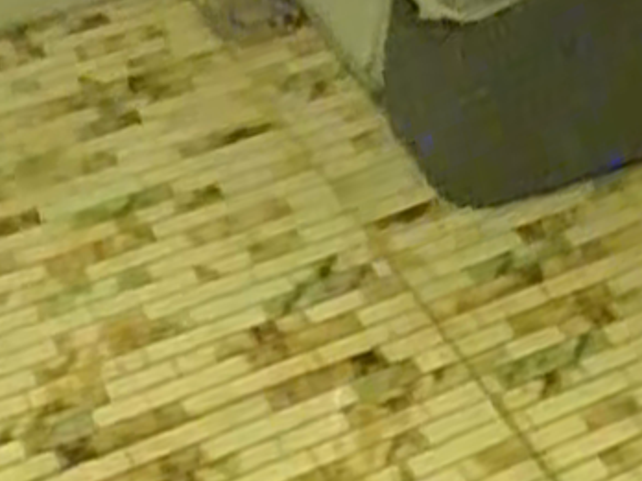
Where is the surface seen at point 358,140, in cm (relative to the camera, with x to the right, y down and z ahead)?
(2.7, -7.2, 105.1)

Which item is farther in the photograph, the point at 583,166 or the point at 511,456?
the point at 583,166

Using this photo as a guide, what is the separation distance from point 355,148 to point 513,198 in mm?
117

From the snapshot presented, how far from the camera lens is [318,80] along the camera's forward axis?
108.8cm

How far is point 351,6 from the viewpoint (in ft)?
3.612

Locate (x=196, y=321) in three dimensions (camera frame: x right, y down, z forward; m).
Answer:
(-0.080, 0.052, 0.943)

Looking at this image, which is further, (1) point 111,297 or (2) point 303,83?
(2) point 303,83

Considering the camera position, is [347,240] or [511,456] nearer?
[511,456]

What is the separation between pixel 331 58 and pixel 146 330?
0.910ft

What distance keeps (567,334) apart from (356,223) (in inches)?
6.27

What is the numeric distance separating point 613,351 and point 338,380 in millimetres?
179

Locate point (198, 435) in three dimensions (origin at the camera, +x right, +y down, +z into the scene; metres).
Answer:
(-0.074, 0.118, 0.886)

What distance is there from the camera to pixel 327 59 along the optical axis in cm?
109.3

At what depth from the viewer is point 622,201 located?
3.384 feet

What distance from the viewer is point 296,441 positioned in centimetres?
88.7

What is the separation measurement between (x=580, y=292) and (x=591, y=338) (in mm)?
35

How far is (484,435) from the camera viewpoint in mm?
901

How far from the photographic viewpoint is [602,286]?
0.981 metres

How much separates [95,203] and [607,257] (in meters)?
0.349

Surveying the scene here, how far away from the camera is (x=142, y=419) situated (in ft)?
2.928

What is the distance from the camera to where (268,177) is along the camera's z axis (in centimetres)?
102.2
